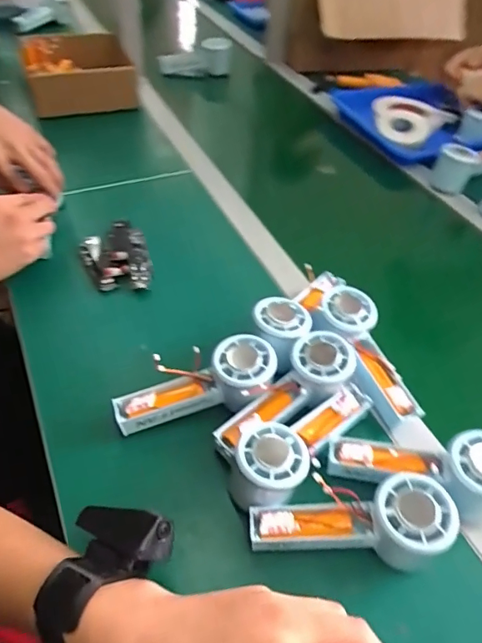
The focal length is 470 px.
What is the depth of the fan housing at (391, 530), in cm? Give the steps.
Edges: (249, 521), (459, 521)
Physical span ≈ 16.5 cm
Span in pixels = 459 - 249 = 210 px
Distance = focal length · physical span / span in pixels = 470 · 16.5 / 210 = 36.9 cm
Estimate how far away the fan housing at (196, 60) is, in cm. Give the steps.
Edges: (157, 59), (231, 56)
Physical span ≈ 15.9 cm
Span in pixels = √((231 - 157)² + (59 - 56)²) = 74 px
Distance = focal length · physical span / span in pixels = 470 · 15.9 / 74 = 101.0 cm
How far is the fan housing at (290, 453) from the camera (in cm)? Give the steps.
Edges: (351, 385), (239, 509)
Physical span ≈ 14.5 cm
Span in pixels = √((351 - 239)² + (509 - 385)²) = 167 px
Distance = focal length · physical span / span in pixels = 470 · 14.5 / 167 = 40.8 cm
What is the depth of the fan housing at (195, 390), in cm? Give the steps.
Edges: (115, 417), (277, 357)
Physical span ≈ 15.9 cm
Span in pixels = √((277 - 115)² + (417 - 357)²) = 173 px
Distance = focal length · physical span / span in pixels = 470 · 15.9 / 173 = 43.2 cm
